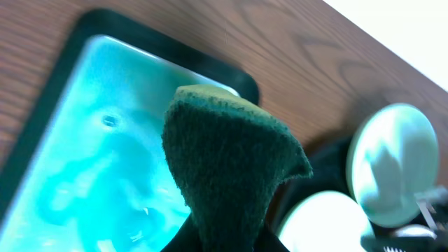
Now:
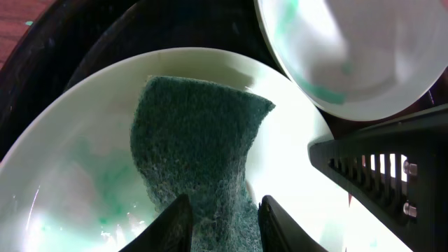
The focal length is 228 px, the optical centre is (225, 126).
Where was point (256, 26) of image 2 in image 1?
[344, 176]
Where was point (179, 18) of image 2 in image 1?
[320, 170]
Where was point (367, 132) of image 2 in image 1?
[390, 237]
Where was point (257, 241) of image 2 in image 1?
out of view
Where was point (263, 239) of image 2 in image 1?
on the gripper
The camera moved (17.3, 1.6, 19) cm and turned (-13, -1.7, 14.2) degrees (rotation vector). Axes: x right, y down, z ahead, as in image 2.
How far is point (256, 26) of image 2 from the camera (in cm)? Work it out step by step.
In image 1: (344, 176)
Lens distortion: small
With the camera's turn undone = (344, 176) rotated by (13, 1.7, -14.2) degrees = (354, 93)
Shift in x = 354 - 256 = 98 px
Pixels from centre = 354 - 225 = 129 px
Depth = (focal length * move right - pixels from centre * move ahead) / shift = (228 * 17.3 - 129 * 19) / 98 = (3944.4 - 2451) / 98 = 1493.4 / 98 = 15.2 cm
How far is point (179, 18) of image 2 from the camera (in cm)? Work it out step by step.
In image 1: (320, 170)
Lens distortion: small
With the camera's turn undone = (320, 170) rotated by (13, 1.7, -14.2) degrees = (329, 93)
Shift in x = 329 - 179 = 150 px
Pixels from centre = 329 - 225 = 104 px
Depth = (focal length * move right - pixels from centre * move ahead) / shift = (228 * 17.3 - 104 * 19) / 150 = (3944.4 - 1976) / 150 = 1968.4 / 150 = 13.1 cm
